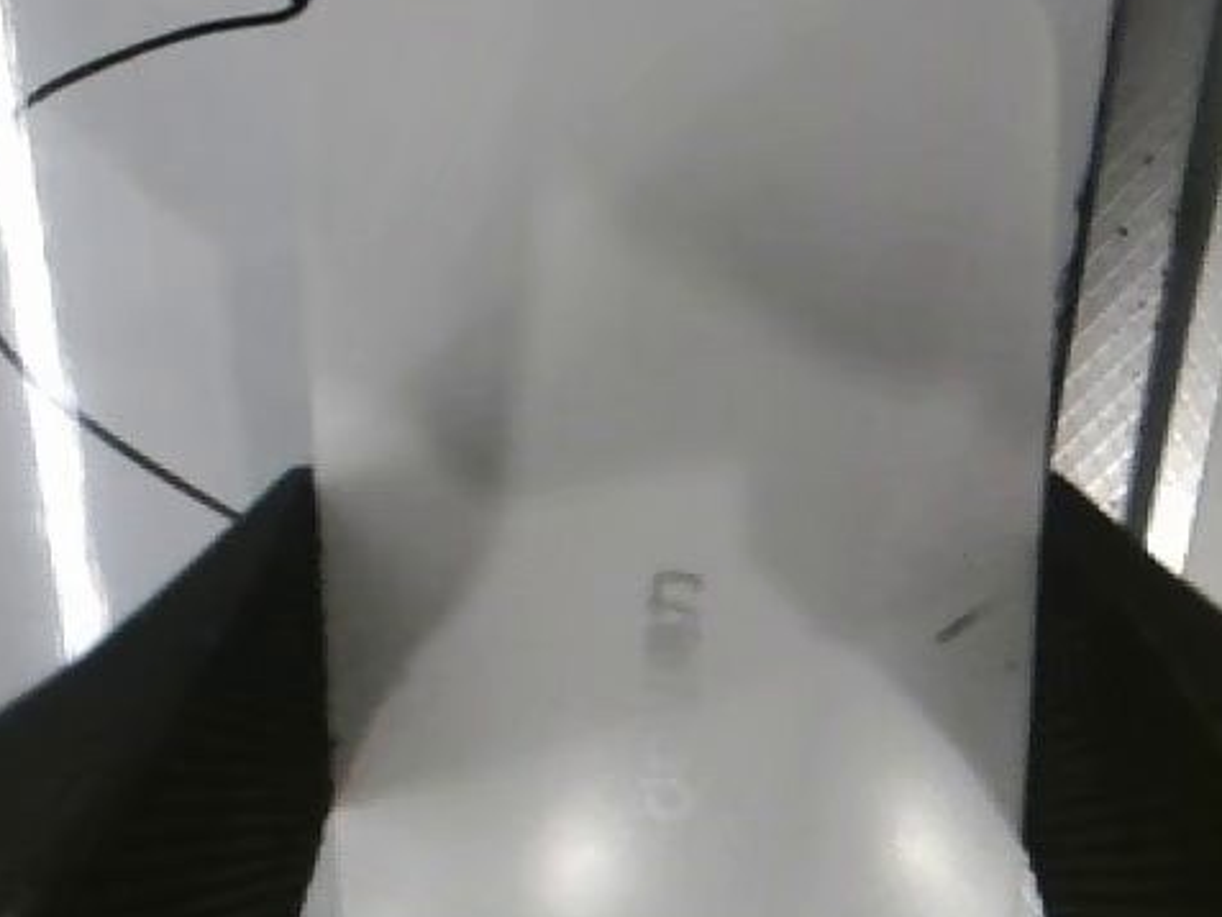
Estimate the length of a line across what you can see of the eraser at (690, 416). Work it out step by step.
Real span ≈ 5.9 cm
Endpoints: (313, 416), (1038, 416)
Span in pixels = 1038 − 313 = 725 px
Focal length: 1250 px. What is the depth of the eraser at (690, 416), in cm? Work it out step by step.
Depth = focal length × real span / span in pixels = 1250 × 5.9 / 725 = 10.2 cm
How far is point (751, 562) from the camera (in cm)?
10.3
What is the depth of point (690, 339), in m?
0.10
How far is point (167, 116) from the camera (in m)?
0.15
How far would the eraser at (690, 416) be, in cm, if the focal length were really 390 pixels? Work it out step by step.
Depth = focal length × real span / span in pixels = 390 × 5.9 / 725 = 3.2 cm
